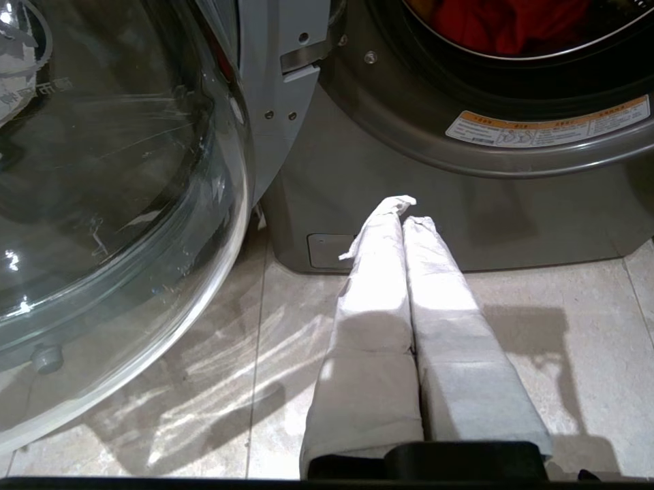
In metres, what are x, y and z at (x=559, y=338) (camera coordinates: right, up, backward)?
(0.400, -0.161, -0.734)

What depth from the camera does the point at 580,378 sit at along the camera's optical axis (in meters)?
0.697

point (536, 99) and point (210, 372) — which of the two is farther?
point (210, 372)

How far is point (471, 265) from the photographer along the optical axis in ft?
2.509

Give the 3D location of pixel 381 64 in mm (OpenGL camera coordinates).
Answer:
(55, 180, -446)

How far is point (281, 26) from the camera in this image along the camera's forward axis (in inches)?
12.05

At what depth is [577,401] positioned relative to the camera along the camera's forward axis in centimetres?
68.0

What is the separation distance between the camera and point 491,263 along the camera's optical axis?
2.508 feet

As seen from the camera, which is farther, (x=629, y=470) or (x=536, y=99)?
(x=629, y=470)

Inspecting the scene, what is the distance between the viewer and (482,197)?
590 mm

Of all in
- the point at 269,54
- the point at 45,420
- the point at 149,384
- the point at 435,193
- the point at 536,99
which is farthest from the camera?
the point at 149,384

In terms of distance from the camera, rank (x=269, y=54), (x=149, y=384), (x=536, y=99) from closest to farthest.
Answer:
1. (x=269, y=54)
2. (x=536, y=99)
3. (x=149, y=384)

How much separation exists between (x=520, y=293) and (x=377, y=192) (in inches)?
14.90

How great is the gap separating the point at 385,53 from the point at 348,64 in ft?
0.126

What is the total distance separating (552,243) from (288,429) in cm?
52.0

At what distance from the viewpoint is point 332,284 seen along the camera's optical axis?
0.800 metres

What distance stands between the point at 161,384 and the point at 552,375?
63.0cm

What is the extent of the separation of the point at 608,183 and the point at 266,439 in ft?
2.003

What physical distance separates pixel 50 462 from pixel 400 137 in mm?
673

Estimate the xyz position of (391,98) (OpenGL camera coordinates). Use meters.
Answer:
(0.071, 0.159, -0.481)

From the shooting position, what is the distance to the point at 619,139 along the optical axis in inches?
20.62

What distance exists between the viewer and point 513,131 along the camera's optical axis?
1.725ft

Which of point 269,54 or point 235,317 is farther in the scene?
point 235,317
